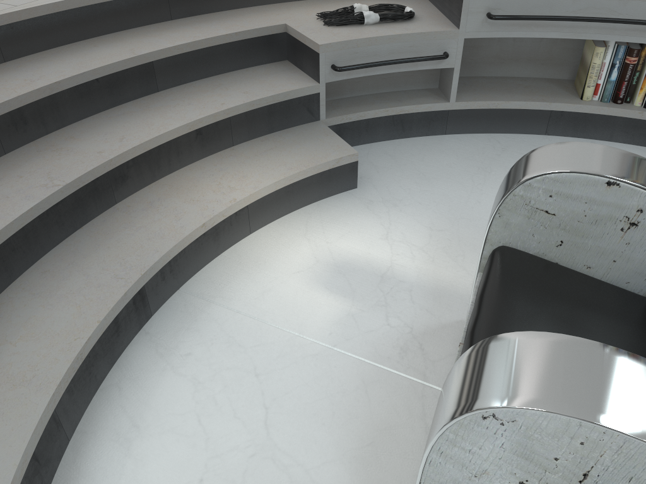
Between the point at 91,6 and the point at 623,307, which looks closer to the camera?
the point at 623,307

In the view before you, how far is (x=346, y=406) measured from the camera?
1509 mm

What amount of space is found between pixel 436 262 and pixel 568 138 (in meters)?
1.26

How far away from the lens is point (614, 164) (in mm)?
1247

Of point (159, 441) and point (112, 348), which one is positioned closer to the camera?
point (159, 441)

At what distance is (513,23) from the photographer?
98.5 inches

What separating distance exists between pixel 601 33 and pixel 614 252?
1597 millimetres

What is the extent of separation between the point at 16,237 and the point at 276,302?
0.80 m

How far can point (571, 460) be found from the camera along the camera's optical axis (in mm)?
765

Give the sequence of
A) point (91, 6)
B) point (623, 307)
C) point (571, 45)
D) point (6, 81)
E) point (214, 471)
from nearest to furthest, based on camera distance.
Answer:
1. point (623, 307)
2. point (214, 471)
3. point (6, 81)
4. point (91, 6)
5. point (571, 45)

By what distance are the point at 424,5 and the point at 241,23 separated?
0.94 metres

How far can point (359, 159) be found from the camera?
2615 mm

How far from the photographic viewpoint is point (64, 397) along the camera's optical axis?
139cm

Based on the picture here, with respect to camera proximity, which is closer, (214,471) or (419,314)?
(214,471)

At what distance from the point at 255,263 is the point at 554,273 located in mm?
1044

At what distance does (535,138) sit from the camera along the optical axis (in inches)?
109

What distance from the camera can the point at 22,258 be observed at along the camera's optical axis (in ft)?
5.53

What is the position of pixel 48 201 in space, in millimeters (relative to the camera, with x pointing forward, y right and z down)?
(1735, -853, -74)

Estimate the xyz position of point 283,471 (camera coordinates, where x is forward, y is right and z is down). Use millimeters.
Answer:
(1360, -96, 599)

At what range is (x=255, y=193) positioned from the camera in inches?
81.5

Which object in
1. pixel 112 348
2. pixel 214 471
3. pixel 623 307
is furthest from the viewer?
pixel 112 348

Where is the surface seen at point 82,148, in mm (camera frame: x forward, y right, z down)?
(1982, -851, -273)

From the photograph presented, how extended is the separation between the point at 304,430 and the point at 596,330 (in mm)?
749
